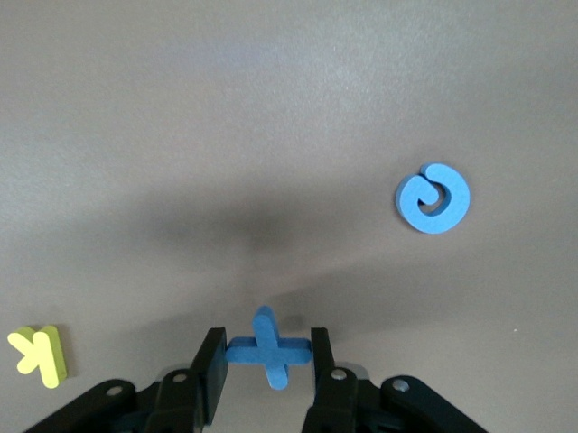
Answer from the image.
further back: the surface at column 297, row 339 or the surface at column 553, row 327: The surface at column 553, row 327
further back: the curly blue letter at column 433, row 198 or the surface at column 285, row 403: The surface at column 285, row 403
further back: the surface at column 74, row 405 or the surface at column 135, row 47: The surface at column 135, row 47
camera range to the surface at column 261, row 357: 15.0 cm
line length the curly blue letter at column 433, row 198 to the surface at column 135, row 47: 15.3 cm
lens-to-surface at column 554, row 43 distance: 15.3 cm
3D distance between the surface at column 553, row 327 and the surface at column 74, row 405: 21.3 cm
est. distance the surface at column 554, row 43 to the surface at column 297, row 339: 17.3 cm
